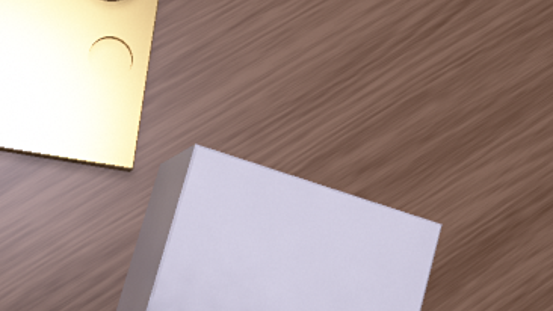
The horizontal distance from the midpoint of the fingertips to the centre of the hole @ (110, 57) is 9.4 centimeters.
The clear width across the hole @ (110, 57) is 1.5 centimeters.
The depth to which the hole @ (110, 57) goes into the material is 0.3 centimeters.
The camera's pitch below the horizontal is 72°.
